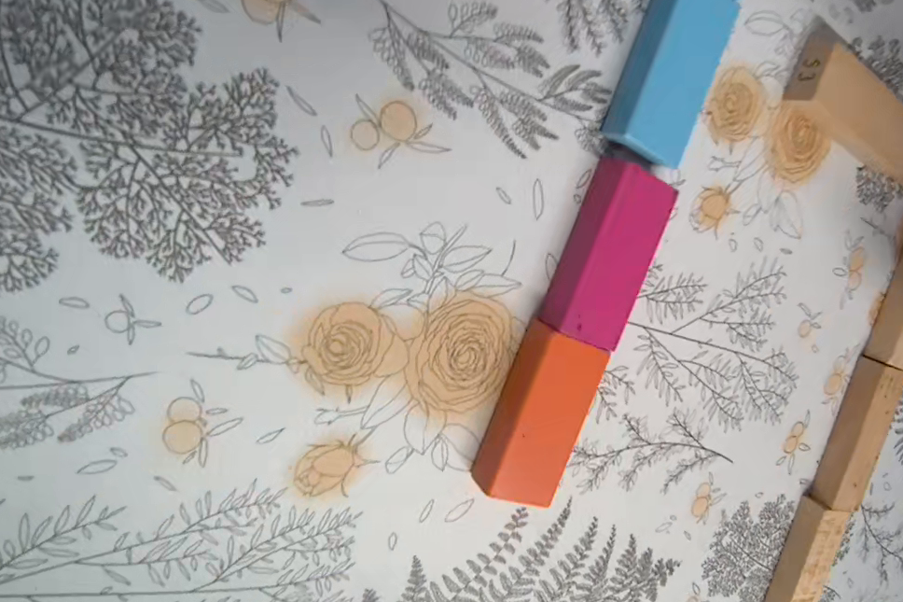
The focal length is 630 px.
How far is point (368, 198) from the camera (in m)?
0.19
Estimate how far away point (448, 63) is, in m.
0.19
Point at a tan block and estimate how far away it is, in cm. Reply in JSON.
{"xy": [815, 535], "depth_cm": 32.2}
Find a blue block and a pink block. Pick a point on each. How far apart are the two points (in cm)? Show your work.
Blue block: at (666, 80), depth ≈ 21.5 cm
Pink block: at (629, 201), depth ≈ 21.7 cm
Offset in the image plane ≈ 4.0 cm
Depth offset = 21.7 - 21.5 = 0.2 cm
Total distance = √(offset in the image plane² + depth offset²) = √(4.0² + 0.2²) = 4.0 cm
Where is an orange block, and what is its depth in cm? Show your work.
Pixel: (554, 375)
Opposite edges: (506, 499), (570, 338)
Size in the image = √((570 - 506)² + (499 - 338)²) = 173 px
True size ≈ 5.9 cm
Distance from the camera = focal length · true size / size in the image = 630 · 5.9 / 173 = 21.5 cm
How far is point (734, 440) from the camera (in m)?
0.30
